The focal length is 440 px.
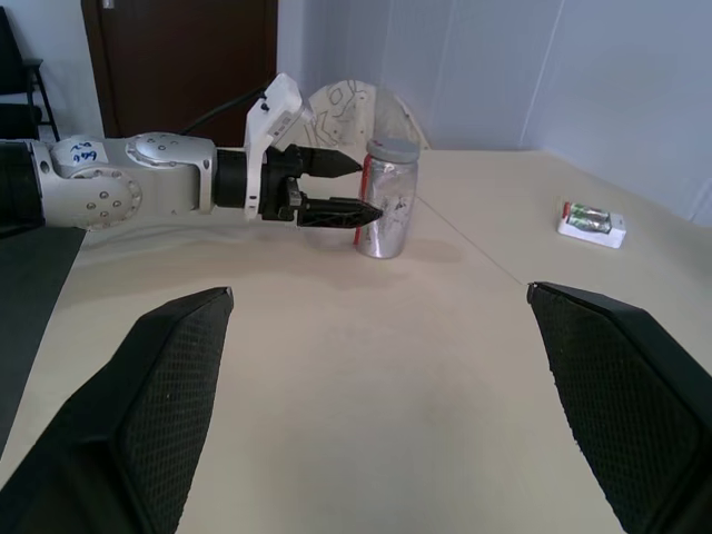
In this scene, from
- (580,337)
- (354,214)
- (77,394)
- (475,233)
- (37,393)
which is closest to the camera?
(77,394)

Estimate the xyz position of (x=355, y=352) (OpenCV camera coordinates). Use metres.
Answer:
(0.004, 0.061, 0.315)

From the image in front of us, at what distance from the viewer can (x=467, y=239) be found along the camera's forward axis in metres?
0.489

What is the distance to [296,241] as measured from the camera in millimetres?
434

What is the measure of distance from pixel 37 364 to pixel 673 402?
1.082 ft

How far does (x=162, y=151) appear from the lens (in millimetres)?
315

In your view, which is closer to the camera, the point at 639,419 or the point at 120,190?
the point at 639,419

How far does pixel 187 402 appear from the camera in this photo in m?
0.074

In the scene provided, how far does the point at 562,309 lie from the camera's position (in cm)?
8.9

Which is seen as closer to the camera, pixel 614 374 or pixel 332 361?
pixel 614 374

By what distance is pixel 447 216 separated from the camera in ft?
1.762

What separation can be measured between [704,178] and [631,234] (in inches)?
7.02

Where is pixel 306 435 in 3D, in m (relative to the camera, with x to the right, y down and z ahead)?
(-0.025, 0.097, 0.252)

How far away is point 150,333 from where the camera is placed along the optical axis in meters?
0.072

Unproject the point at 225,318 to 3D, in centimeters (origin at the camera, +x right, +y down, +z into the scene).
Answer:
(-2.8, 1.2, 9.8)

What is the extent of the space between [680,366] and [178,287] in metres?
0.345

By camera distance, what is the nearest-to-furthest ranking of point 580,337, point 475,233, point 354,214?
point 580,337 < point 354,214 < point 475,233

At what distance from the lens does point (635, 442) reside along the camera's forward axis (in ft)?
0.218

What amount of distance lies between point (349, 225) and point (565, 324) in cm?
30.1

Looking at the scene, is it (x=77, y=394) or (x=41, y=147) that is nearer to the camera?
(x=77, y=394)

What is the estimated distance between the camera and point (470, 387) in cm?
29.6

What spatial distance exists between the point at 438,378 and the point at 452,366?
17mm

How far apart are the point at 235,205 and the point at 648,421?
0.329 m
